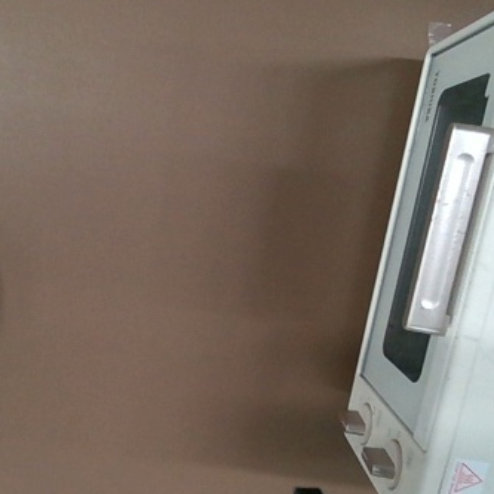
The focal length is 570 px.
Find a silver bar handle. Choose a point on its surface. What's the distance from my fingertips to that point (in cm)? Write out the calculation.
Where the fingertips would meet: at (135, 488), depth ≈ 15.5 cm
Silver bar handle: at (469, 141), depth ≈ 34.9 cm
Forward = object depth - fingertip depth = 34.9 - 15.5 = 19.4 cm
Right of the fingertips ≈ 19.3 cm
Down from the fingertips ≈ -14.6 cm
Total distance = sqrt(forward^2 + right^2 + down^2) = sqrt(19.4^2 + 19.3^2 + (-14.6)^2) = 31.0 cm
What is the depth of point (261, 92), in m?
0.527
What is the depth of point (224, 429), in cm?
59.2
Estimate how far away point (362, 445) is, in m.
0.504
